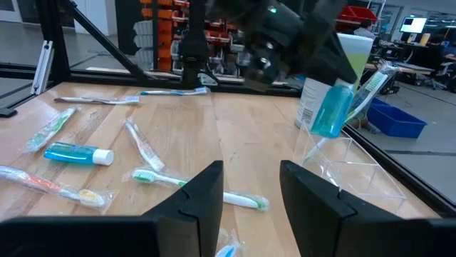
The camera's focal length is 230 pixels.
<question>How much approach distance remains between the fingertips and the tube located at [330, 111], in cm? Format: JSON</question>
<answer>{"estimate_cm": 19.8}</answer>
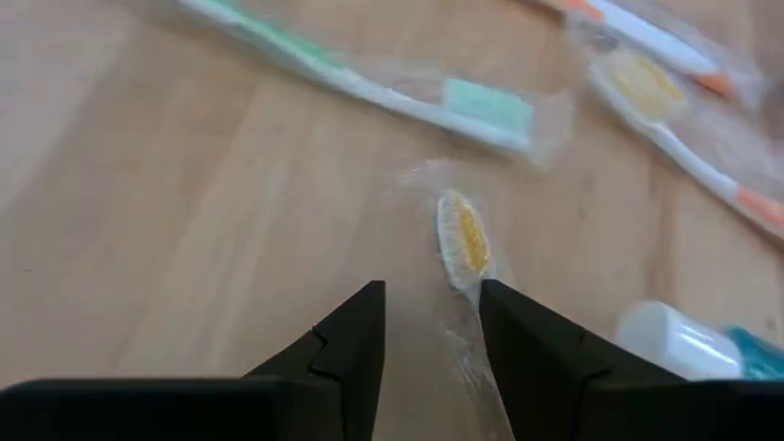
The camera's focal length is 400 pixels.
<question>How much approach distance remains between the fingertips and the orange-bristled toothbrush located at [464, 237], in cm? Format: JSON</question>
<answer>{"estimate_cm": 0.9}</answer>
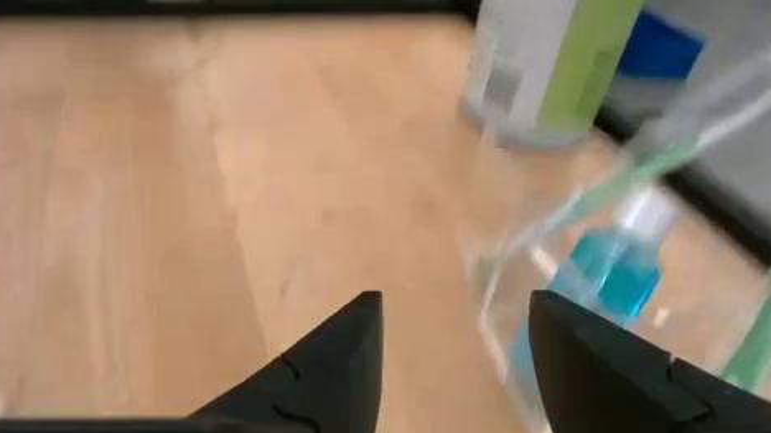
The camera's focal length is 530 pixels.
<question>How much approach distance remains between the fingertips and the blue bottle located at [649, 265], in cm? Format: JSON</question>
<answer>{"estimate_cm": 9.8}</answer>
